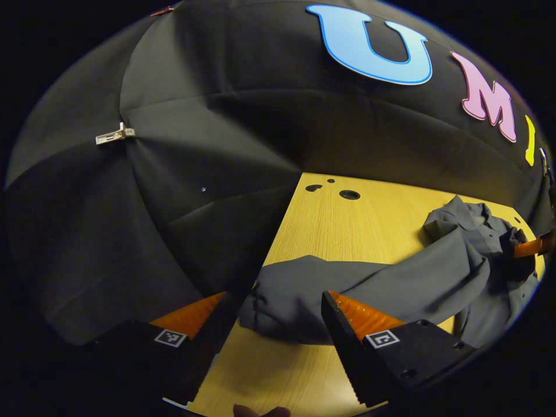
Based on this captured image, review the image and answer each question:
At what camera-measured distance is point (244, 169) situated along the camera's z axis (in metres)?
0.505

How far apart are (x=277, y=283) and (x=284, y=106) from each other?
1.434 feet

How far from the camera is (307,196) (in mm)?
442

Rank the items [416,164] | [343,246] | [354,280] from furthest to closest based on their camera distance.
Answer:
[416,164]
[343,246]
[354,280]

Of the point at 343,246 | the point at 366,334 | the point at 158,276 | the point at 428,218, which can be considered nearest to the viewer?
the point at 366,334

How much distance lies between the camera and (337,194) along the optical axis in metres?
0.445

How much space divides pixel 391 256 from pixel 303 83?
45.1cm

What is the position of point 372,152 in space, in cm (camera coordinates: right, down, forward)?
(26.7, -18.2, 45.7)

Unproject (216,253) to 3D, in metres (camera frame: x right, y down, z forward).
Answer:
(-0.184, 0.154, 0.520)

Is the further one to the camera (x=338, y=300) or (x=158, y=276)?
(x=158, y=276)

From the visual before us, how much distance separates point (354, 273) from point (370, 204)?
255mm

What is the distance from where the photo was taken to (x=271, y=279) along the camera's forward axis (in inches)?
8.18

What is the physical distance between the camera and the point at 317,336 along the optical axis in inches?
5.26

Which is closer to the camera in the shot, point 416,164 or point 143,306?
point 143,306

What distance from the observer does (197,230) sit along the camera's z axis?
482mm

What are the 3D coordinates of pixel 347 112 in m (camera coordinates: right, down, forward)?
(0.172, -0.273, 0.379)

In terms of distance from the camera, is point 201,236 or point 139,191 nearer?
point 139,191

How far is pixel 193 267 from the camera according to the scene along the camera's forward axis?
0.484 m

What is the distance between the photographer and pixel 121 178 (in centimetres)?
31.0

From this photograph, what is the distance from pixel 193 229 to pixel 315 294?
0.406 meters

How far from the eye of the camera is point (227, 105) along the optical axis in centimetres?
40.1

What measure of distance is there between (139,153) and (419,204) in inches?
28.92

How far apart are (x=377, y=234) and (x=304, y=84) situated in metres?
0.407
